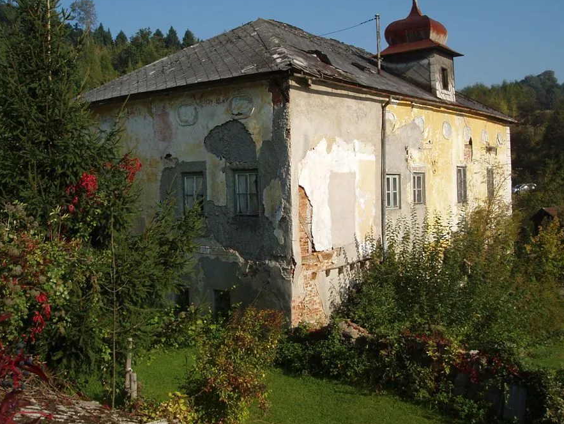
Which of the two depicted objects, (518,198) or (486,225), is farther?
(518,198)

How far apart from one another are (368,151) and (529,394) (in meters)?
7.37

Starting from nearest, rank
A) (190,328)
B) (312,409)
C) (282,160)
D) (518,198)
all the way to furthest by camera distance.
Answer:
(190,328), (312,409), (282,160), (518,198)

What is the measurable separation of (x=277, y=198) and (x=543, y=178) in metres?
38.6

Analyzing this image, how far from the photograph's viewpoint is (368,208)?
46.0 ft

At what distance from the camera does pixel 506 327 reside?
37.1ft

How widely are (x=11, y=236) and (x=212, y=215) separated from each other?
7.40m

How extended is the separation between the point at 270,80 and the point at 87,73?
452cm

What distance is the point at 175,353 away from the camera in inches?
450

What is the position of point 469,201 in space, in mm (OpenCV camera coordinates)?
(6981, -408, 19326)

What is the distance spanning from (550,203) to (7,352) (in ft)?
125

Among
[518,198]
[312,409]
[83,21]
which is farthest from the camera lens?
[83,21]

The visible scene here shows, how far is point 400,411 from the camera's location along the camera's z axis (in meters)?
9.19

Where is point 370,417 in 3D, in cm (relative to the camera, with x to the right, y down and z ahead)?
(151, 354, 893)

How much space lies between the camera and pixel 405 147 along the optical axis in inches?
609

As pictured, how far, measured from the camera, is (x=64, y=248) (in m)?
6.22

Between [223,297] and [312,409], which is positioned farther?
[223,297]

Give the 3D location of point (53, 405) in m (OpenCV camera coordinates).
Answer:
(-1.44, 1.21, 3.23)

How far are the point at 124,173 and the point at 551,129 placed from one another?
50.4m

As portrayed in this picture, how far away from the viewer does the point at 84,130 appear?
767 centimetres

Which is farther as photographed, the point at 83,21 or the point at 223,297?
the point at 83,21

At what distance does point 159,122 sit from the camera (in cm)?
1369

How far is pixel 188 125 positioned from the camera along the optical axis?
43.1 ft
